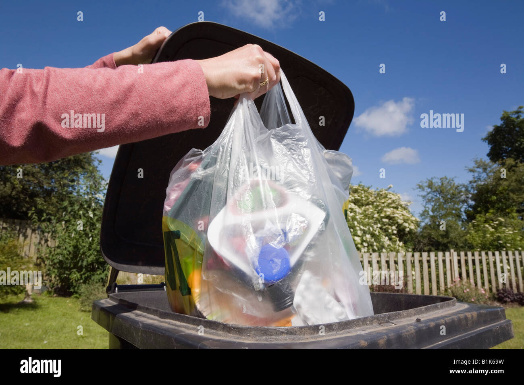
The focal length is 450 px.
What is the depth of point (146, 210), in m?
0.913
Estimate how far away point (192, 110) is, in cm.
53.4
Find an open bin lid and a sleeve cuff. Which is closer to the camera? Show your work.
Open bin lid: at (165, 151), depth ≈ 85.2 cm
Sleeve cuff: at (199, 93), depth ≈ 53.9 cm
Depths: 53.9 < 85.2
Closer: sleeve cuff
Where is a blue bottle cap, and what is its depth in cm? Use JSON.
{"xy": [273, 263], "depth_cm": 55.8}
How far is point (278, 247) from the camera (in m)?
0.565
